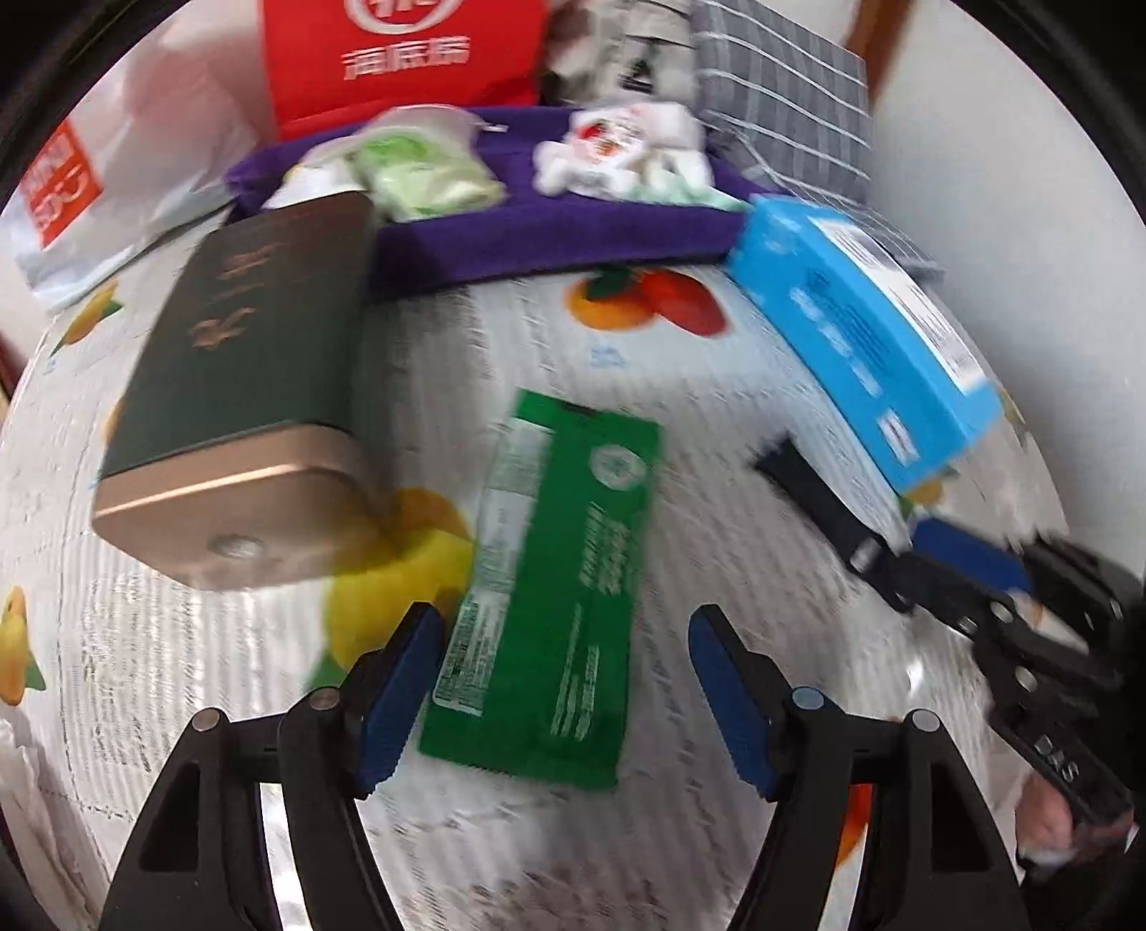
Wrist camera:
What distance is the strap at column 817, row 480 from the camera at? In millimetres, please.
163 mm

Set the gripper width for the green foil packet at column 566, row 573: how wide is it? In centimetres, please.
5.0 cm

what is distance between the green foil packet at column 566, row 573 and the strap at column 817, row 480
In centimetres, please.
11.5 cm

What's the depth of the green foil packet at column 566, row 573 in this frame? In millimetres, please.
128 mm

